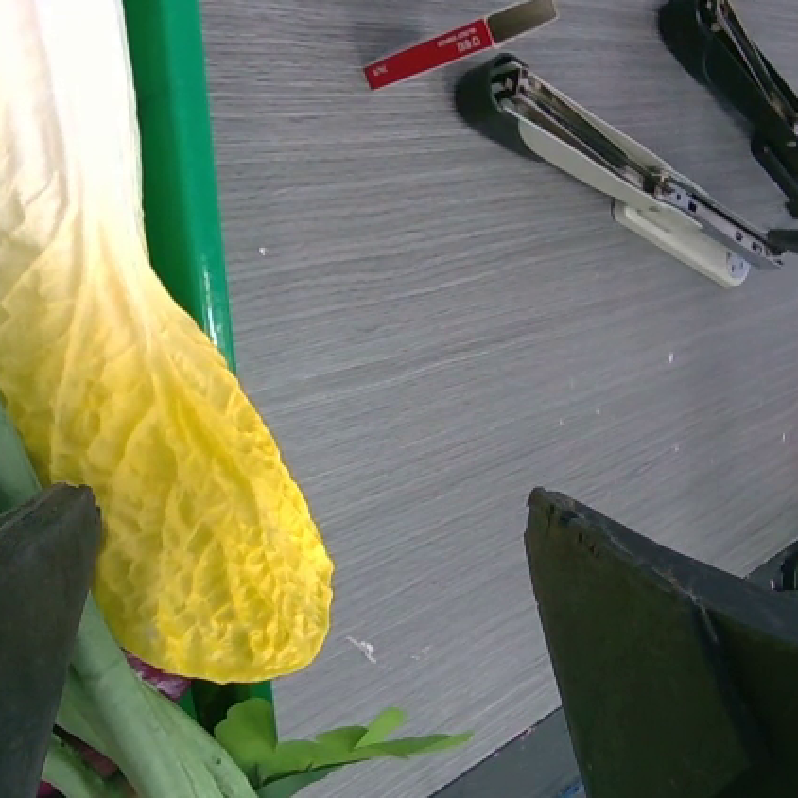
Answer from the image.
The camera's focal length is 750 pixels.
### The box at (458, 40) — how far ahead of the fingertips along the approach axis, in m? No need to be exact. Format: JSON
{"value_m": 0.19}

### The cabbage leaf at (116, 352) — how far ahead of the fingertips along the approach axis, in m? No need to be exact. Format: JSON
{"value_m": 0.04}

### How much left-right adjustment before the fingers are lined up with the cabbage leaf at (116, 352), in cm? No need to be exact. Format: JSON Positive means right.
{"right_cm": -4}

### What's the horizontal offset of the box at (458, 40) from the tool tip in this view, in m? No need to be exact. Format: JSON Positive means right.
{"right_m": 0.05}

